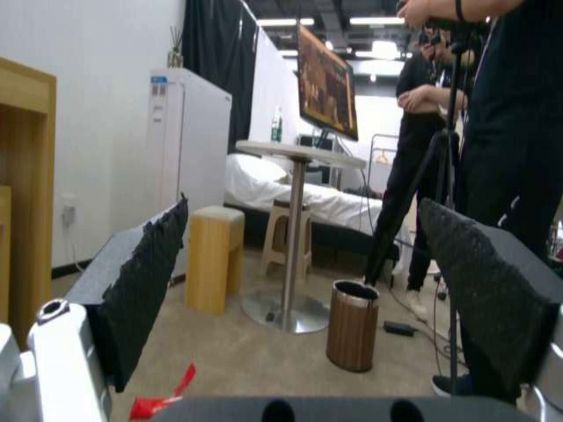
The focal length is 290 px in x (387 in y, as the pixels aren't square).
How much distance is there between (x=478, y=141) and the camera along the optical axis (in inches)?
39.58

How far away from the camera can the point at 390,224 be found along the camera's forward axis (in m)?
1.956

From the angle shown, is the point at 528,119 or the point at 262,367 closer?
the point at 528,119

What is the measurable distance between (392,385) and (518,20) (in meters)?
1.121

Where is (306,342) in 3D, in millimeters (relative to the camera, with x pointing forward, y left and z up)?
(1450, -126, -503)

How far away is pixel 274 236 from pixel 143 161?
44.55 inches

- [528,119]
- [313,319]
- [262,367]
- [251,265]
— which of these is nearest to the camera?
[528,119]

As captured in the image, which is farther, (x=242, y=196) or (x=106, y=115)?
(x=242, y=196)

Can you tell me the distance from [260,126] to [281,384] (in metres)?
3.520

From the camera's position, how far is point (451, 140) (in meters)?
1.101

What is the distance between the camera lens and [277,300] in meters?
1.841

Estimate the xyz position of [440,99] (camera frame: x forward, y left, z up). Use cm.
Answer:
(166.7, -93.8, 49.4)

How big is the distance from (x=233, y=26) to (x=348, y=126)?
2409mm

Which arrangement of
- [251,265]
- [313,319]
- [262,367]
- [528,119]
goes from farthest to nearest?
1. [251,265]
2. [313,319]
3. [262,367]
4. [528,119]

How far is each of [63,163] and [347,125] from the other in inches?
65.99

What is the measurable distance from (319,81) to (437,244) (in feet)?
4.385

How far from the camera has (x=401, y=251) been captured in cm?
241.0

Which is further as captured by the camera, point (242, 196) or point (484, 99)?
point (242, 196)

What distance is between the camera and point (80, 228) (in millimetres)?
1832

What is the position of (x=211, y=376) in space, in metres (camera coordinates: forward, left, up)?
(1.117, 0.276, -0.489)

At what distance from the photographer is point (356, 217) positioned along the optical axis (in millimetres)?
2572

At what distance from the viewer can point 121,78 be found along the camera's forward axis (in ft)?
6.541

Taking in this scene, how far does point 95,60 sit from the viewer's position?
1.803 meters
